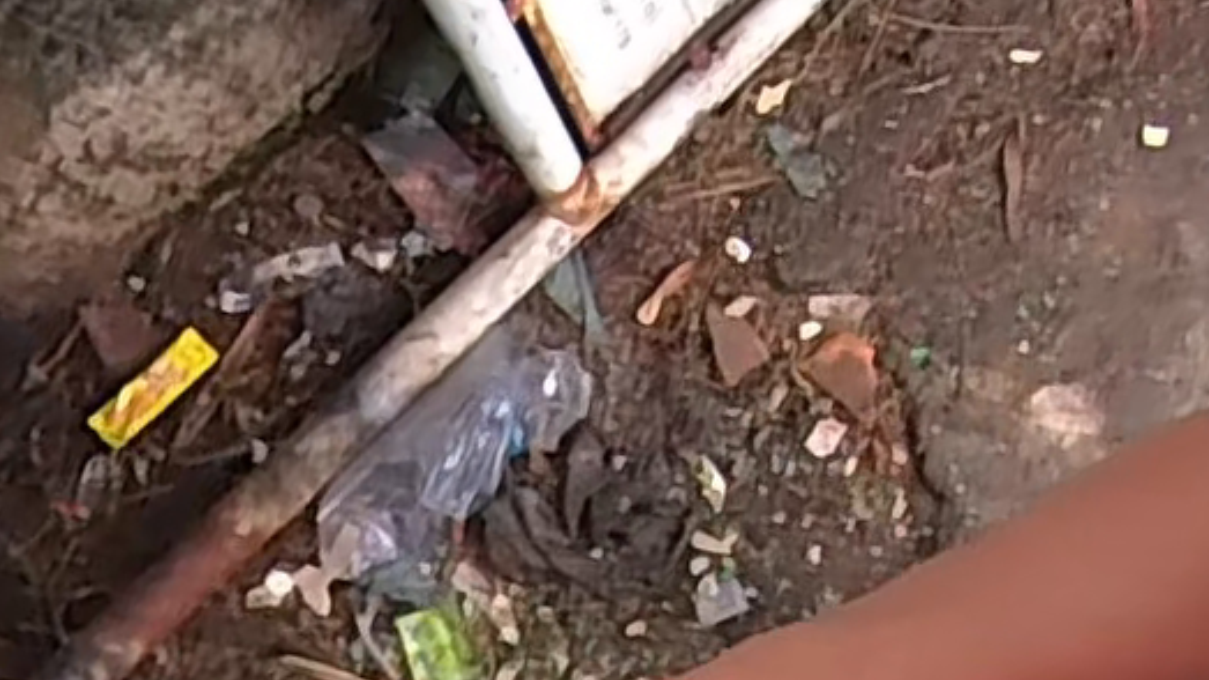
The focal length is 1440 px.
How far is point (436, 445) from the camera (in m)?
1.346
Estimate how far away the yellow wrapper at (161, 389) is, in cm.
135.5
